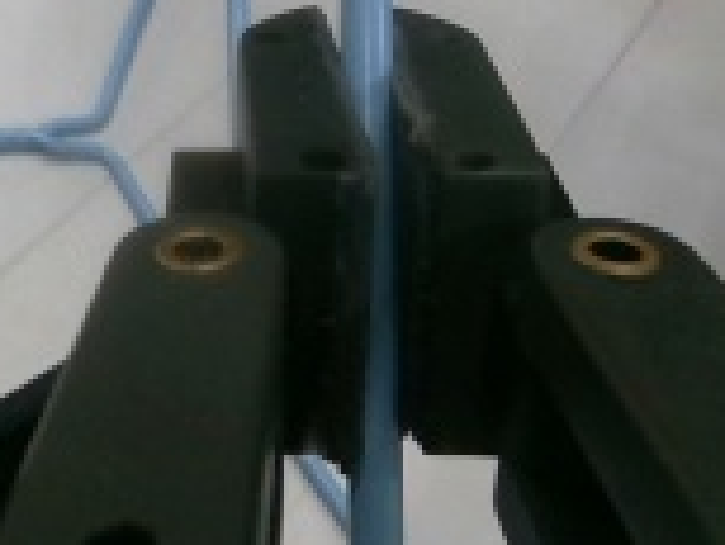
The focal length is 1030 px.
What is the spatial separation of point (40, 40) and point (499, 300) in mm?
240

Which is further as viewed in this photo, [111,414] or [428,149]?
[428,149]

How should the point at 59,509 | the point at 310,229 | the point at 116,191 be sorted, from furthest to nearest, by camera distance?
the point at 116,191
the point at 310,229
the point at 59,509

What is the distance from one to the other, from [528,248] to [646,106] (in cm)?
31.0

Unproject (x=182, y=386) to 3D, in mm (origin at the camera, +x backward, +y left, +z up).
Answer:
(-65, 11, -7)

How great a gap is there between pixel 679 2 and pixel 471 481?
0.783 feet

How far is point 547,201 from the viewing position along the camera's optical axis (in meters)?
0.089

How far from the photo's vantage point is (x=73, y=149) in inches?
10.82

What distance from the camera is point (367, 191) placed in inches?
3.42

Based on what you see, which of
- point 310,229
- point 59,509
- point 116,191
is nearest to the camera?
point 59,509

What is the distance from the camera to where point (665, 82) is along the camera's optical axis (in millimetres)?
384

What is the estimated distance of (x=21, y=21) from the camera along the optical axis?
29.4 cm

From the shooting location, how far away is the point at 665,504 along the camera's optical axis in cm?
6.1

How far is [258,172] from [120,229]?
0.193 m

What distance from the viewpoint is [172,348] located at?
0.224ft

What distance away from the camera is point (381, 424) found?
3.87 inches

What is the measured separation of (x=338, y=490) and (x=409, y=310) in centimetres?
16.7

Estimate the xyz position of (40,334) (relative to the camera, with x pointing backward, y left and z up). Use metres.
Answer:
(-0.247, 0.079, -0.015)

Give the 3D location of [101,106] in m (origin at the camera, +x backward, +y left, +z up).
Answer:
(-0.286, 0.075, 0.047)

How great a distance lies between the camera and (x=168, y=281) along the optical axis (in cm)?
7.5

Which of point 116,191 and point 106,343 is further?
point 116,191
